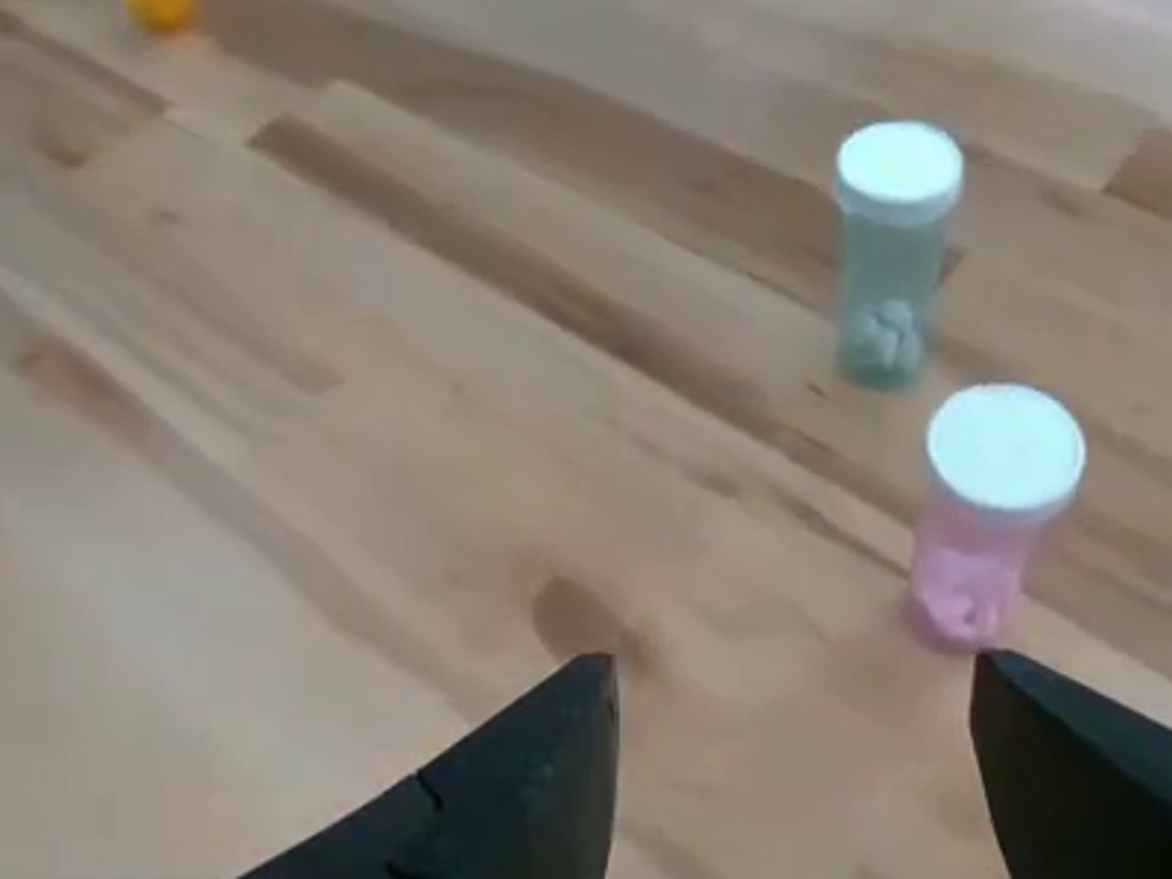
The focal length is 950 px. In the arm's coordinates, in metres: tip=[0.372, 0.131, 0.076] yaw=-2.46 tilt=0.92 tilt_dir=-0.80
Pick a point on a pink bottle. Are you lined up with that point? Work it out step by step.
Pink bottle: pixel (995, 512)
Where the gripper would land if lowered straight down: (826, 859)
Offset right in the image ≈ 0.031 m
Offset up in the image ≈ 0.042 m
Image right, in the arm's axes = (cos(yaw), sin(yaw)) = (cos(-2.46), sin(-2.46)) = (-0.777, -0.630)
Image up, in the arm's axes = (-sin(yaw), cos(yaw)) = (0.630, -0.777)
Move = offset right × image right + offset up × image up = 0.031 × (-0.777, -0.630) + 0.042 × (0.630, -0.777) = (0.002, -0.052) m
Target = tip + move = (0.372, 0.131) + (0.002, -0.052) = (0.374, 0.079) m
Length of the move = √(0.002² + (-0.052)²) = 0.052 m
Lined up (within 0.02 m)? 0.052 ≥ 0.02, so no
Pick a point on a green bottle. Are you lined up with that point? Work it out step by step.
Green bottle: pixel (892, 249)
Where the gripper would land if lowered straight down: (826, 859)
Offset right in the image ≈ 0.022 m
Offset up in the image ≈ 0.117 m
Image right, in the arm's axes = (cos(yaw), sin(yaw)) = (cos(-2.46), sin(-2.46)) = (-0.777, -0.630)
Image up, in the arm's axes = (-sin(yaw), cos(yaw)) = (0.630, -0.777)
Move = offset right × image right + offset up × image up = 0.022 × (-0.777, -0.630) + 0.117 × (0.630, -0.777) = (0.057, -0.105) m
Target = tip + move = (0.372, 0.131) + (0.057, -0.105) = (0.429, 0.026) m
Length of the move = √(0.057² + (-0.105)²) = 0.119 m
Lined up (within 0.02 m)? 0.119 ≥ 0.02, so no
